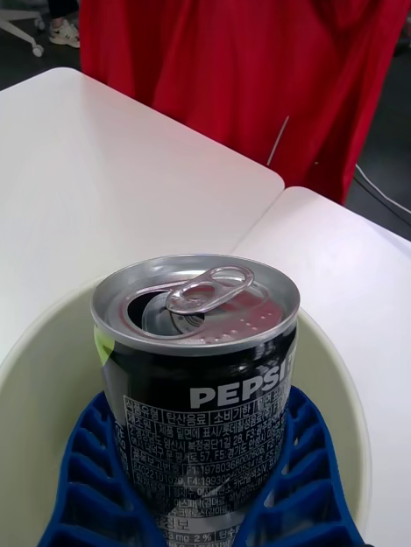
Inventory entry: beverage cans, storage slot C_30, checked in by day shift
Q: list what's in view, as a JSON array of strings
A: ["black Pepsi can", "blue gripper fingers", "cream round container", "white tables", "red cloth", "white cable", "shoe", "white chair base"]
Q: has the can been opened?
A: yes, it's open
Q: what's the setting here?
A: Indoors at white tables pushed together, with a red cloth hanging behind them.
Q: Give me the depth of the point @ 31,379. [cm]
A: 21.0 cm
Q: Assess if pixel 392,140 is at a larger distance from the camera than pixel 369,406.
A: yes
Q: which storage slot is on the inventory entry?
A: The storage slot is C_30.
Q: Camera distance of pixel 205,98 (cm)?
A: 65.3 cm
